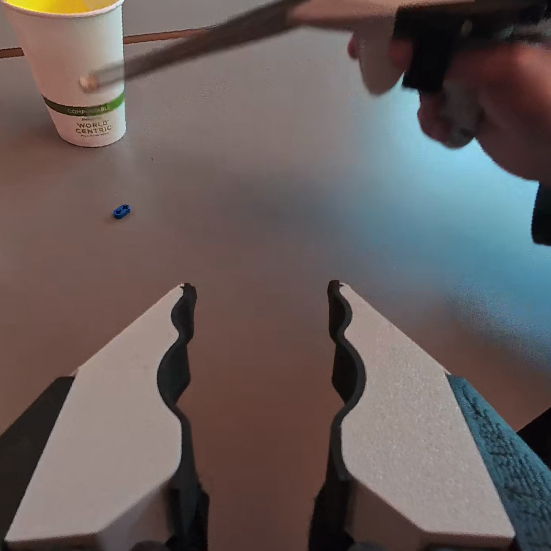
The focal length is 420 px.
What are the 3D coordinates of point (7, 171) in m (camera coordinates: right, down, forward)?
(-0.229, -0.085, 0.369)

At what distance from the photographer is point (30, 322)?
0.275 meters

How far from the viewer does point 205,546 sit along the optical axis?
201 millimetres

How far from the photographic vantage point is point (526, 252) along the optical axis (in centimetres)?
39.5

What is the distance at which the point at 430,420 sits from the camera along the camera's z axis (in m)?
0.079

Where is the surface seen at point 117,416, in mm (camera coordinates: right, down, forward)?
(-31, 28, 79)

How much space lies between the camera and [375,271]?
0.351 m

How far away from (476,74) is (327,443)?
238 millimetres

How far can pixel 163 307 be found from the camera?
0.117m

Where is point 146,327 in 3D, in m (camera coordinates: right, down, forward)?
(-0.033, 0.014, 0.107)

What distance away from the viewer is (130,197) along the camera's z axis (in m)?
0.370

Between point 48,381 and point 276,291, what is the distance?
0.545ft

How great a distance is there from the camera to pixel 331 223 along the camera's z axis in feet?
1.258

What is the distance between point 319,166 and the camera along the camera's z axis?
43.8 cm
